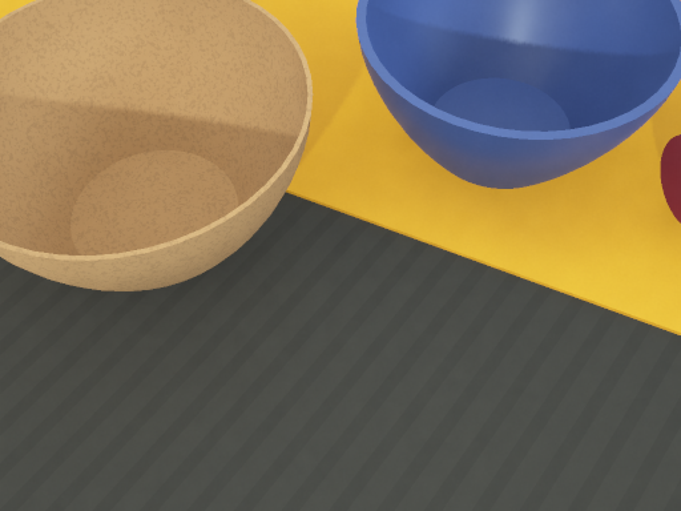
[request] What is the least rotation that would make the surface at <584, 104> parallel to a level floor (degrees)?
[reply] 56
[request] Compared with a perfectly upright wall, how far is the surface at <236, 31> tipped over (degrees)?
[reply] 16
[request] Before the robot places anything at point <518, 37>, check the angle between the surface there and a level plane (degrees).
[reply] 58
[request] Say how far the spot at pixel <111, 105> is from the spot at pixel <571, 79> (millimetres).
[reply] 163
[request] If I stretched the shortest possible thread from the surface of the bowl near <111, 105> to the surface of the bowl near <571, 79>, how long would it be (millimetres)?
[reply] 18
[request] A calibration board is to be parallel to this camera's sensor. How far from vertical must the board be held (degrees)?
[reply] 55
